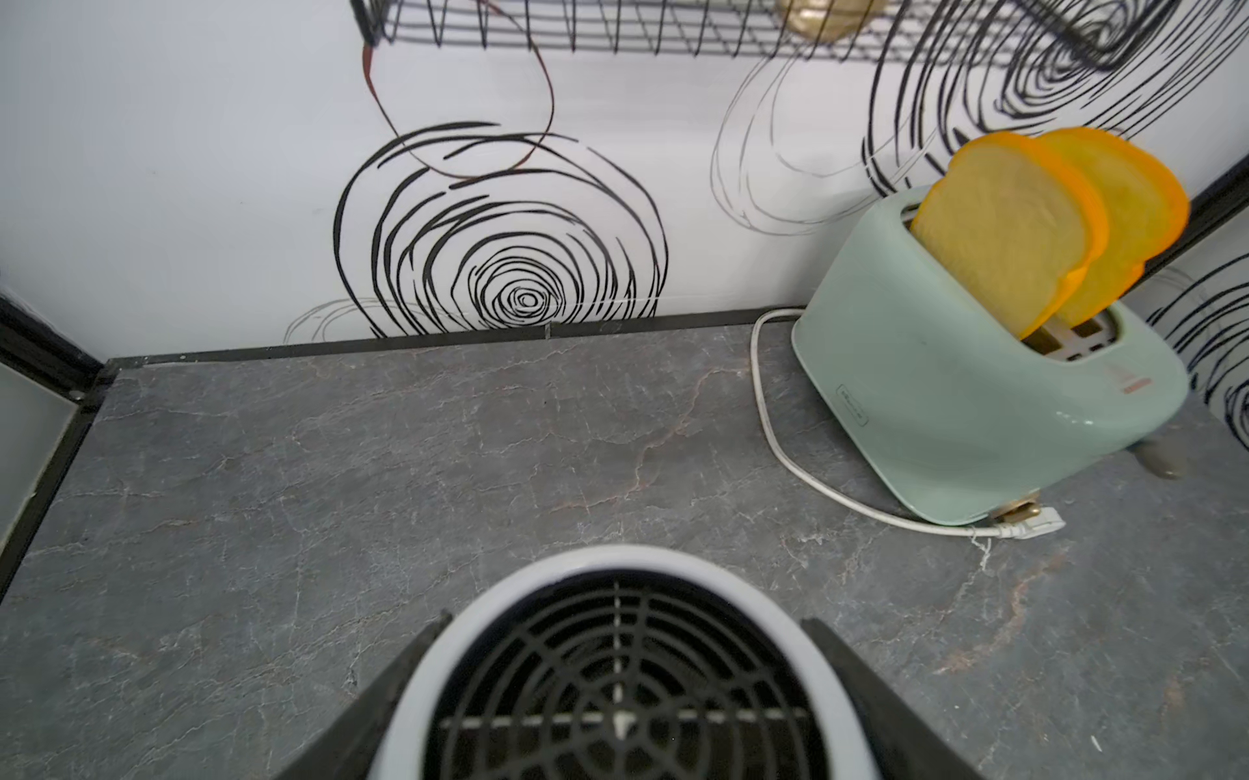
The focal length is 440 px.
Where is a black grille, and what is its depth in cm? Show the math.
Position in the image: (622, 678)
Edges: (452, 675), (793, 675)
Apparent size = 793 - 452 = 341 px
Physical size ≈ 5.4 cm
Depth = focal length * physical size / apparent size = 440 * 5.4 / 341 = 7.0 cm
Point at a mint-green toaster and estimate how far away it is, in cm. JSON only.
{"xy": [973, 415], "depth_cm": 30.0}
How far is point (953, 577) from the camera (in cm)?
36.5
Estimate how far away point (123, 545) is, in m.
0.333
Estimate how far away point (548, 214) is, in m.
0.392
